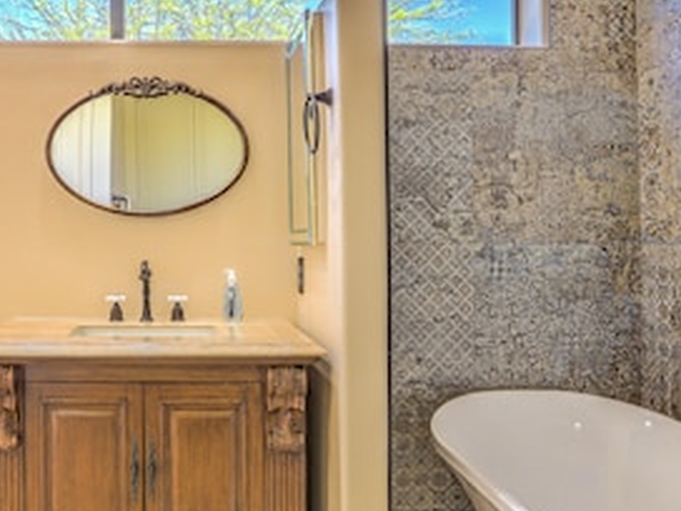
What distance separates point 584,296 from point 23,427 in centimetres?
206

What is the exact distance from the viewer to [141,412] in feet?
6.60

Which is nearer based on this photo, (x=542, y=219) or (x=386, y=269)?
(x=386, y=269)

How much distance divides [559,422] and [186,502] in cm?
138

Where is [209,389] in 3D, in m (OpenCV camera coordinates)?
(-0.39, 0.39, 2.05)

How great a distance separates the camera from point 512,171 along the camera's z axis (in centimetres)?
287

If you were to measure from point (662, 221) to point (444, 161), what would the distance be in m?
0.77

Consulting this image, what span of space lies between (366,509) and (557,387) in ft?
3.86

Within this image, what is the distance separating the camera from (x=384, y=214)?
6.49ft

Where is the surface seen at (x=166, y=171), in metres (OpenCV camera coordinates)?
(-0.66, -0.31, 2.64)

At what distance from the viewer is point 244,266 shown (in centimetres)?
271

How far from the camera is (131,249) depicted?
2.63 meters

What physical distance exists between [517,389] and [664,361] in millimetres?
496

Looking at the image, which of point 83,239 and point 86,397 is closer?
point 86,397

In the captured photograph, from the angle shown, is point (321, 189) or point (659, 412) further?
point (659, 412)

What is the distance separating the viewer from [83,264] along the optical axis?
2592 mm

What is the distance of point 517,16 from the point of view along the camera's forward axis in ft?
10.0

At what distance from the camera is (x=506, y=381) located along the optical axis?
285 cm

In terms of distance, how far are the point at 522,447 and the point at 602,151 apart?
3.73 feet

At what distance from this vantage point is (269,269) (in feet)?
8.93

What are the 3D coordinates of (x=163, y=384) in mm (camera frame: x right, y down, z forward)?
(-518, 375, 2025)
